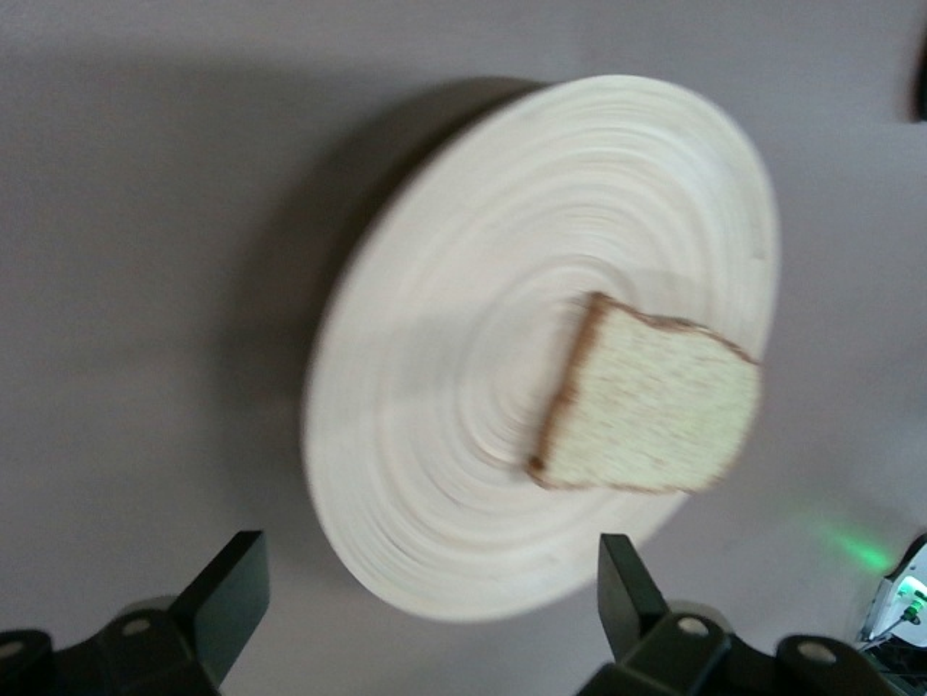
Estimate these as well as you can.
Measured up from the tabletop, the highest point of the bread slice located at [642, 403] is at 0.06 m.
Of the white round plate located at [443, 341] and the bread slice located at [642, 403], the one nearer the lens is the white round plate.
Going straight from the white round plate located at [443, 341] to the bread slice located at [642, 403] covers 0.14 m.
